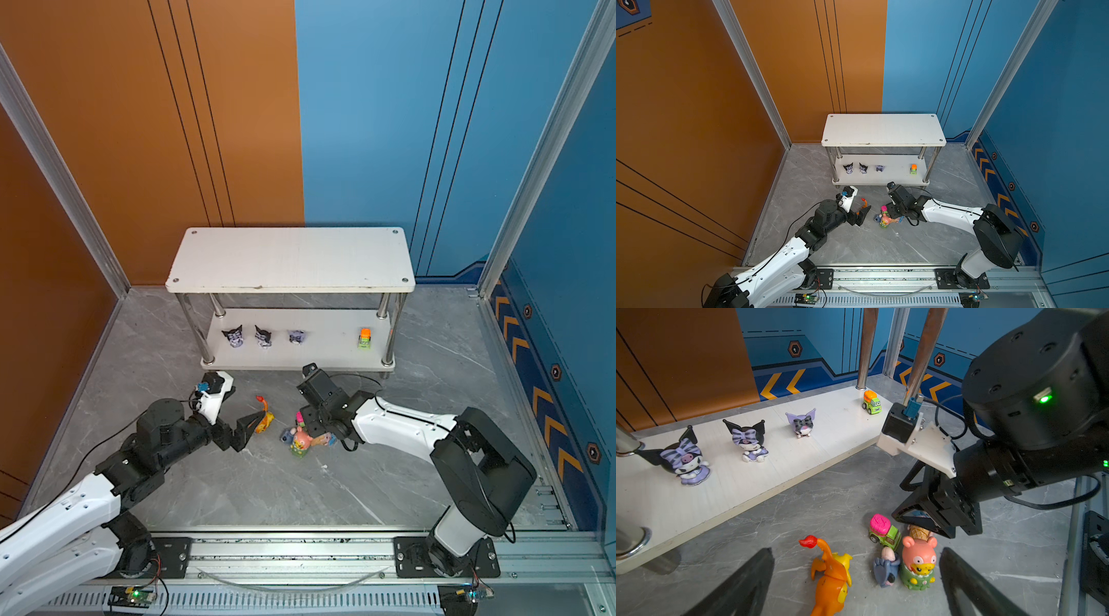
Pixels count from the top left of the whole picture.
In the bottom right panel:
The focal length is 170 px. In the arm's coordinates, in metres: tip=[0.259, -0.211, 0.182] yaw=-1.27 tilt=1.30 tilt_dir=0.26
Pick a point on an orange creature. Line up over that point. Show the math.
Orange creature: pixel (830, 575)
Where the gripper would land: (839, 610)
Gap right in the picture: about -0.012 m
Gap up in the picture: about 0.029 m
Picture right, in the arm's axes = (cos(yaw), sin(yaw)) = (cos(-1.27), sin(-1.27)) = (0.296, -0.955)
Picture up, in the arm's axes = (-sin(yaw), cos(yaw)) = (0.955, 0.296)
Move = gap right * picture right + gap up * picture up = -0.012 * (0.296, -0.955) + 0.029 * (0.955, 0.296) = (0.024, 0.020) m
Target = tip + move = (0.259, -0.211) + (0.024, 0.020) = (0.283, -0.191) m
Length of the move = sqrt(0.024^2 + 0.020^2) = 0.031 m
Lined up before the move (within 0.02 m)? 0.031 >= 0.02, so no
